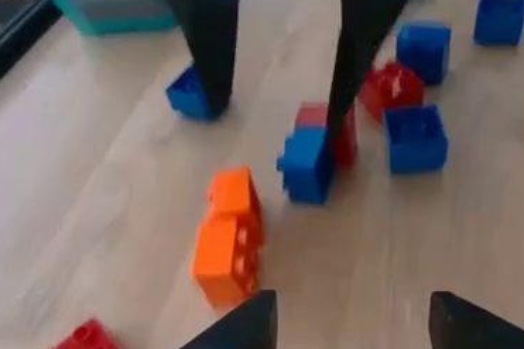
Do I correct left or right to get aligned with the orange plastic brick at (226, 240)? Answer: Left.
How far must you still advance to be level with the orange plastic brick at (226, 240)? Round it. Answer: 11 centimeters.
